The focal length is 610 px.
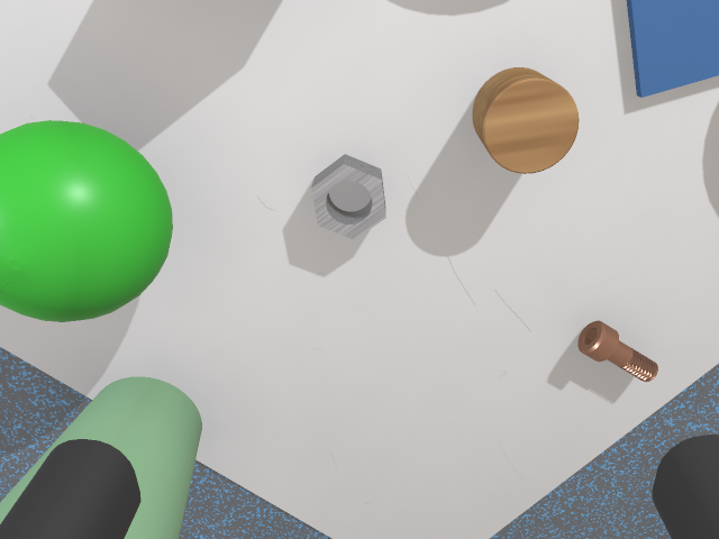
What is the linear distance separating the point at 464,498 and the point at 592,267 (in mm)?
136

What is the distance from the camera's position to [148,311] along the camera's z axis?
0.854 feet

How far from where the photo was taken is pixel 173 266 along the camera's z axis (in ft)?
0.82

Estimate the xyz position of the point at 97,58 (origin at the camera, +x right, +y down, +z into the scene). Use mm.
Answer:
(-92, -74, 216)

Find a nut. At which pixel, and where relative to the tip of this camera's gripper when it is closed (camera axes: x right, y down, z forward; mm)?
(347, 218), offset (-10, -52, 135)

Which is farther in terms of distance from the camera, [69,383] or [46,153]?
[69,383]

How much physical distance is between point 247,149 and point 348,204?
1.71 inches

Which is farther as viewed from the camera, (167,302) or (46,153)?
(167,302)

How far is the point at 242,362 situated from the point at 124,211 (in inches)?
4.10

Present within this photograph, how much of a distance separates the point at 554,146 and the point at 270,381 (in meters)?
0.16

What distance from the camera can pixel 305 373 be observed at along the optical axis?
0.27 m

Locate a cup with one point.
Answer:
(146, 439)

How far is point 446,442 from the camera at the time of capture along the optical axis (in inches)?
11.36

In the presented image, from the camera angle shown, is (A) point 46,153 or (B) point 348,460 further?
(B) point 348,460

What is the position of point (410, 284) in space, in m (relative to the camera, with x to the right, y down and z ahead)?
(0.021, 0.006, 0.252)

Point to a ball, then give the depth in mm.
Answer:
(60,220), 176 mm

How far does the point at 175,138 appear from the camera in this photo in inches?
8.96

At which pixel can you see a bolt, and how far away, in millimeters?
(609,347), 245 millimeters

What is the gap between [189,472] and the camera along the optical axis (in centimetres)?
25.5

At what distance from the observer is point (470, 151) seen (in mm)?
227

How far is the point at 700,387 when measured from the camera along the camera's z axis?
0.895 ft

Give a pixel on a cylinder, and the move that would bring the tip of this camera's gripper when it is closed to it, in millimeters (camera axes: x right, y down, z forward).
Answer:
(525, 120), offset (48, -81, 99)
